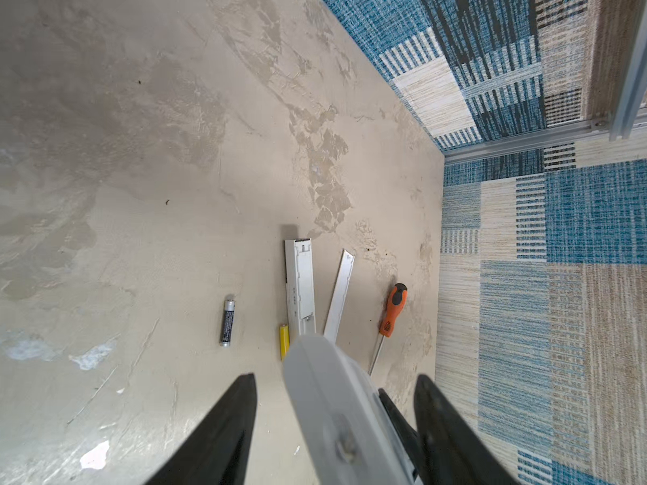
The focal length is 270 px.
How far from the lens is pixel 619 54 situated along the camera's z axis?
0.450m

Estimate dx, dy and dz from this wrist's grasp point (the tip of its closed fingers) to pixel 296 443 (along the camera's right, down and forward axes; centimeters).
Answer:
(-3.7, 19.5, 26.5)

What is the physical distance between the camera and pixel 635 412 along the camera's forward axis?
1.674 feet

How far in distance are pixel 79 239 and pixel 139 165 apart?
0.226ft

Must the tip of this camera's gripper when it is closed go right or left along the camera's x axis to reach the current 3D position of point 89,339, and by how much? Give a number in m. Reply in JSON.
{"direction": "left", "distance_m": 0.175}

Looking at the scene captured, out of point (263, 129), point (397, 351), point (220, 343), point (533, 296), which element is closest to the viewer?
point (220, 343)

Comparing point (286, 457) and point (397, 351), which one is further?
point (397, 351)

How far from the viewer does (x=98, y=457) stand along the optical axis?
0.214 m

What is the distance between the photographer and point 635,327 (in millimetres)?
525

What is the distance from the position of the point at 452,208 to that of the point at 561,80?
0.366m

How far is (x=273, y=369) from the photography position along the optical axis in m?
0.333

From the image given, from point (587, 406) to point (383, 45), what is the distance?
801 mm

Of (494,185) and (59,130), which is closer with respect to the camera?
(59,130)

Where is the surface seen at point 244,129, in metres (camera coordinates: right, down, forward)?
(-0.087, -0.118, 0.303)

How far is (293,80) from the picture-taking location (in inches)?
14.09

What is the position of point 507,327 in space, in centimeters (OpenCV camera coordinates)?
(46.3, 20.0, 66.8)

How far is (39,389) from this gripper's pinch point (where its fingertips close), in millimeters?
218

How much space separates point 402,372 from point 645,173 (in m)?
0.653

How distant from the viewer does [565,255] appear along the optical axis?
0.616m

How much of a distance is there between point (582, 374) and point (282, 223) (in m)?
0.704

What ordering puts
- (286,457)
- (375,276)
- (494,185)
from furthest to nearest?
(494,185)
(375,276)
(286,457)

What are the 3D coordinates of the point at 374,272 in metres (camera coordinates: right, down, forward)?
(0.095, 0.051, 0.505)

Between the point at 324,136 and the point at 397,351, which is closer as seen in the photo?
the point at 324,136

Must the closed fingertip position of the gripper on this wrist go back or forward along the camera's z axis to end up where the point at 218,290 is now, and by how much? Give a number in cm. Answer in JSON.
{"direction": "forward", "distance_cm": 18.6}

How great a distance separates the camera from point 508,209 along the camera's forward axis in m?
0.711

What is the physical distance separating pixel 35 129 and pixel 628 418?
936mm

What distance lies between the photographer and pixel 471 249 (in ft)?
2.483
